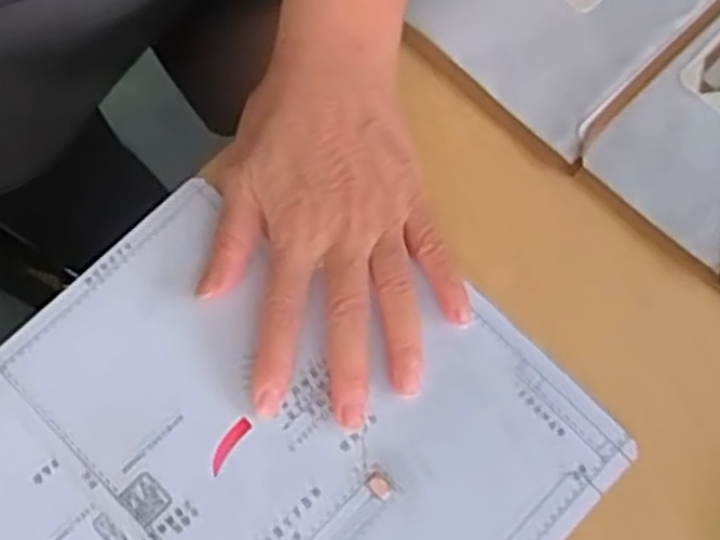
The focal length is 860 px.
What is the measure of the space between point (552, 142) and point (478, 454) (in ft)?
0.530

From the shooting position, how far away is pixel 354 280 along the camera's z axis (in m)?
0.390

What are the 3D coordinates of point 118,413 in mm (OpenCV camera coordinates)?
(-112, 67, 396)

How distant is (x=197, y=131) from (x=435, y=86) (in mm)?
800

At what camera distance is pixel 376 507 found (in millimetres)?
385

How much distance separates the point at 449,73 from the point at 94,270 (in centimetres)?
20.4

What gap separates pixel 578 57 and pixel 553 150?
0.178 feet

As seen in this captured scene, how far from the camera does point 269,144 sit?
1.281 ft

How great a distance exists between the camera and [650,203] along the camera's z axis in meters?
0.424

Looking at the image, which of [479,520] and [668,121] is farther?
[668,121]

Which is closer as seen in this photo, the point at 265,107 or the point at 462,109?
the point at 265,107

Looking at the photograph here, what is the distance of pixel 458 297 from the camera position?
0.406m

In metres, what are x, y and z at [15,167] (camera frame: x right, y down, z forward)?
(-0.257, -0.076, 0.642)

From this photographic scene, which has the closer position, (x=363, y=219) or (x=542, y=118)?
(x=363, y=219)

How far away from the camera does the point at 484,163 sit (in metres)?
0.437

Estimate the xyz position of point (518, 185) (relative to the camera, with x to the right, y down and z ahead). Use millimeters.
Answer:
(80, -43, 434)

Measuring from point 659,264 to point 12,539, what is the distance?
0.329 metres

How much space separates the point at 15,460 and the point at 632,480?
0.284 metres

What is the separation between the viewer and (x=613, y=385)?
411mm

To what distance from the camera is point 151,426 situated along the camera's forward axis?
0.394m

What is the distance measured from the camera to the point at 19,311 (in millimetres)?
1219
